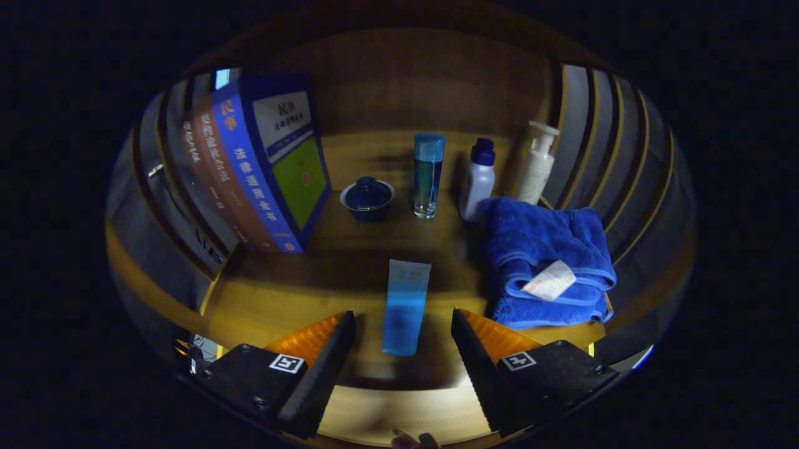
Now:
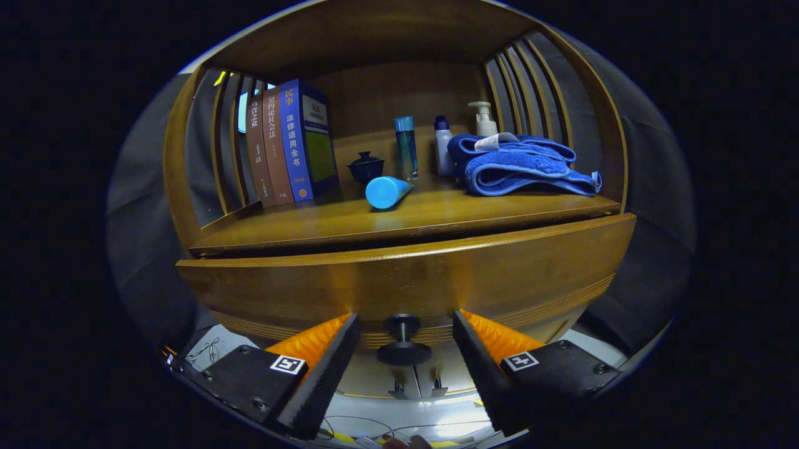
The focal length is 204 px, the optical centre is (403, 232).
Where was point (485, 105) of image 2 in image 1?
[552, 132]
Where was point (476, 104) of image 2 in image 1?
[540, 127]
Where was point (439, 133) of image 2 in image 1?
[478, 171]
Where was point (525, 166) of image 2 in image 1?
hidden
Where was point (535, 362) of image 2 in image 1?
on the gripper
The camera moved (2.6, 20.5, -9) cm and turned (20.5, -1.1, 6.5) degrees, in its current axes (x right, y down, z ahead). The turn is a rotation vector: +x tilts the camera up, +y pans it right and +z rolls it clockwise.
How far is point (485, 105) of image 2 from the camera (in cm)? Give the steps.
In image 1: (552, 132)
Lens distortion: too large to triangulate
Estimated depth ≈ 31.7 cm
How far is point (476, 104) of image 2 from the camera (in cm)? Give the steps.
In image 1: (540, 127)
Lens distortion: too large to triangulate
Estimated depth ≈ 32.5 cm
